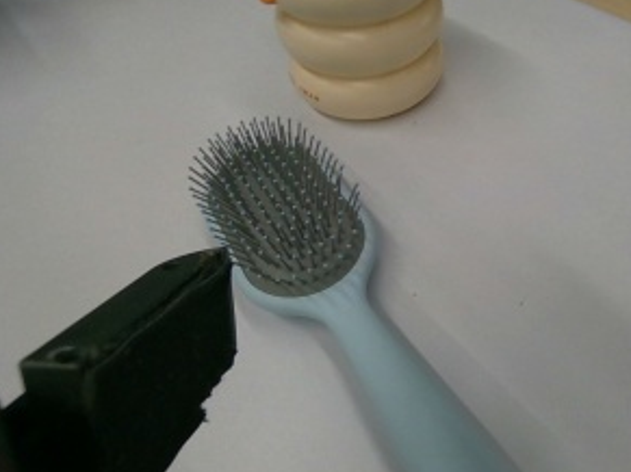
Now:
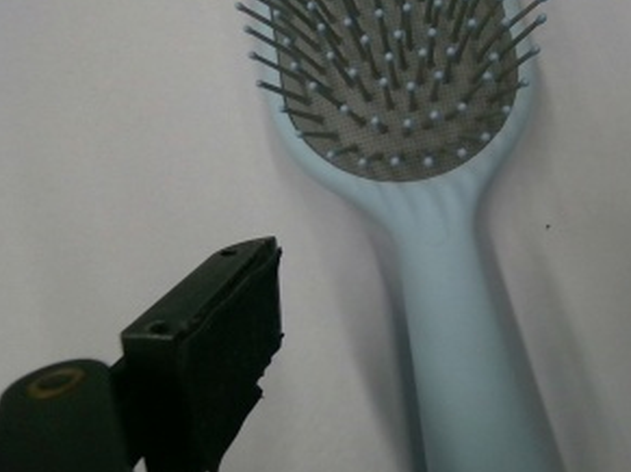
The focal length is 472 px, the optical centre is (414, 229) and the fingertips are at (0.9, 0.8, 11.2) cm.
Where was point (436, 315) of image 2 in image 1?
[363, 352]
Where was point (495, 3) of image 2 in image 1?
[335, 192]
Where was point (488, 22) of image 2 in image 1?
[334, 200]
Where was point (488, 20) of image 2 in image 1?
[333, 199]
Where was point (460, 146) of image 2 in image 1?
[344, 262]
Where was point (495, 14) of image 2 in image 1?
[336, 196]
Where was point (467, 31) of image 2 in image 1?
[324, 206]
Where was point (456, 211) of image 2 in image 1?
[354, 295]
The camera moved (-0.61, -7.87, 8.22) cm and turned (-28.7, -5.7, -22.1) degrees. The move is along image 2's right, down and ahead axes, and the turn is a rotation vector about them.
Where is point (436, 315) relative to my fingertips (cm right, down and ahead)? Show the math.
In image 1: (363, 352)
Lens distortion: small
With the camera's turn undone = (363, 352) rotated by (28.7, 5.7, 22.1) degrees = (413, 97)
Parallax in y = 97 - 315 = -218 px
Pixels from centre = 97 - 229 = -132 px
Depth = (focal length · move down - pixels from centre · move ahead) / parallax = (472 · (-7.87) - (-132) · 8.22) / (-218) = (-3714.64 - (-1085.04)) / (-218) = -2629.6 / (-218) = 12.1 cm
Right of the camera = (x - centre x) · depth / focal length = (436 - 414) · 12.1 / 472 = 0.6 cm
Down from the camera = (y - centre y) · depth / focal length = (315 - 229) · 12.1 / 472 = 2.2 cm
From the fingertips = (right, down, depth) - fingertips = (0.6, 2.2, 12.1) - (0.9, 0.8, 11.2) = (-0.3, 1.4, 0.9) cm
Between the fingers? maybe
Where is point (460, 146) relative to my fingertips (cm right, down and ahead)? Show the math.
In image 1: (344, 262)
Lens distortion: small
With the camera's turn undone = (344, 262) rotated by (28.7, 5.7, 22.1) degrees = (427, -5)
Parallax in y = -5 - 146 = -151 px
Pixels from centre = -5 - 229 = -234 px
Depth = (focal length · move down - pixels from centre · move ahead) / parallax = (472 · (-7.87) - (-234) · 8.22) / (-151) = (-3714.64 - (-1923.48)) / (-151) = -1791.16 / (-151) = 11.9 cm
Right of the camera = (x - centre x) · depth / focal length = (460 - 414) · 11.9 / 472 = 1.2 cm
Down from the camera = (y - centre y) · depth / focal length = (146 - 229) · 11.9 / 472 = -2.1 cm
From the fingertips = (right, down, depth) - fingertips = (1.2, -2.1, 11.9) - (0.9, 0.8, 11.2) = (0.3, -2.9, 0.7) cm
Between the fingers? no
